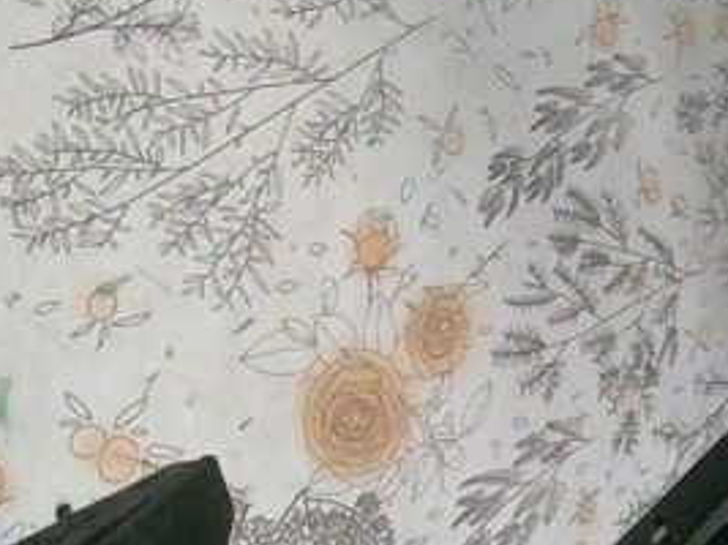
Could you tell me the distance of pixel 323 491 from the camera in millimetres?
370

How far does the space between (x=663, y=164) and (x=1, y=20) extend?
254 millimetres

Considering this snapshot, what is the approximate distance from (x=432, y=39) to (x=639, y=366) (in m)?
0.152

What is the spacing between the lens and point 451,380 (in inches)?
15.74

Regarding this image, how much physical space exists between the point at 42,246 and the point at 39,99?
0.125 ft

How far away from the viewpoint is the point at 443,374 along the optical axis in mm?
398

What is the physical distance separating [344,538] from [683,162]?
0.211 metres

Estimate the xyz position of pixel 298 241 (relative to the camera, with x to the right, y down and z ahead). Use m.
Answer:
(-0.018, -0.009, 0.368)

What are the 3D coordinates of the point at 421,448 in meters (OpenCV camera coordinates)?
(0.020, 0.059, 0.391)

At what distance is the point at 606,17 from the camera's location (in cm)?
44.7

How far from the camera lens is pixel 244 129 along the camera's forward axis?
1.177 feet

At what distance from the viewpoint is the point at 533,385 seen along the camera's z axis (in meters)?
0.420

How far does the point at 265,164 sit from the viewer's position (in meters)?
0.362

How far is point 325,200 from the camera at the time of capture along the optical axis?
1.227 ft

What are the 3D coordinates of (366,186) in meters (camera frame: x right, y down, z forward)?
(0.003, -0.027, 0.382)

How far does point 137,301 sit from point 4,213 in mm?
41

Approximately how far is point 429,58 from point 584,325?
115 millimetres

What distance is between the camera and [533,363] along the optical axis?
0.420m
